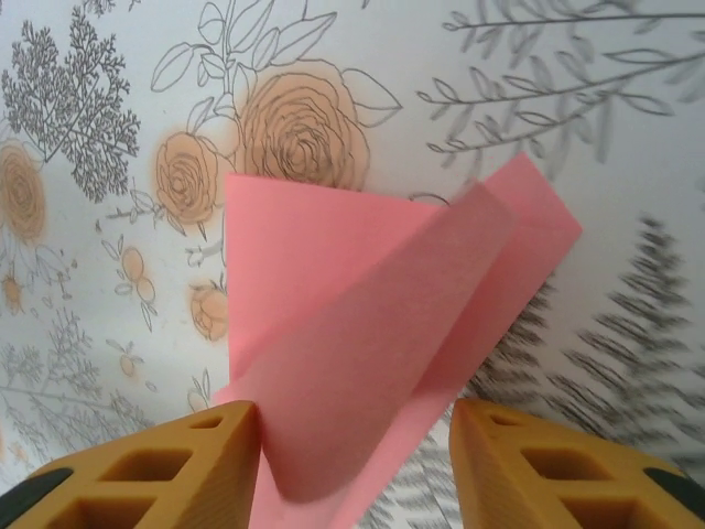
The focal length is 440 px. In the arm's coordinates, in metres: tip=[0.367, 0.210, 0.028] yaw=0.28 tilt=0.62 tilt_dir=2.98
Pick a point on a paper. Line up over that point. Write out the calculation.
Paper: at (365, 331)
Spot straight below the gripper: (356, 421)
Gap right in the image ≈ 0.002 m
Gap up in the image ≈ 0.022 m
Image right, in the arm's axes = (cos(yaw), sin(yaw)) = (cos(0.28), sin(0.28)) = (0.961, 0.276)
Image up, in the arm's axes = (-sin(yaw), cos(yaw)) = (-0.276, 0.961)
Move = gap right * image right + gap up * image up = 0.002 * (0.961, 0.276) + 0.022 * (-0.276, 0.961) = (-0.004, 0.022) m
New position = tip + move = (0.367, 0.210) + (-0.004, 0.022) = (0.363, 0.232) m
Distance to move = sqrt((-0.004)^2 + 0.022^2) = 0.022 m
Lined up already (within 0.02 m)? 0.022 >= 0.02, so no
